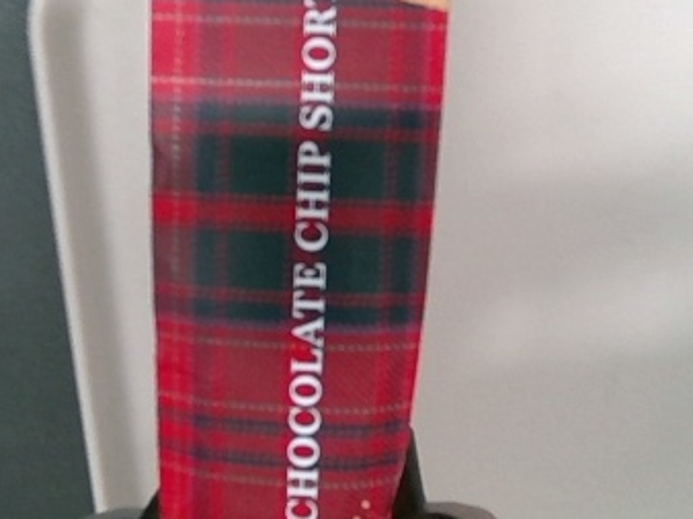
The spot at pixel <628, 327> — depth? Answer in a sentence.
The z-distance from the camera to the spot at pixel <628, 327> is 23.9 centimetres.

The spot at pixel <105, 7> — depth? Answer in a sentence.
The z-distance from the camera to the spot at pixel <105, 7> is 20.1 centimetres.

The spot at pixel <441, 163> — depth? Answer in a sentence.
The z-distance from the camera to the spot at pixel <441, 163> is 22.1 centimetres.

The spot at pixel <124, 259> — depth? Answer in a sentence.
The z-distance from the camera to the spot at pixel <124, 259> is 21.9 centimetres.

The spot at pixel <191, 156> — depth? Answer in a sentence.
The z-distance from the camera to the spot at pixel <191, 156> is 10.3 centimetres.

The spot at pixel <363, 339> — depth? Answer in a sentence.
The z-distance from the camera to the spot at pixel <363, 339> is 10.8 centimetres.

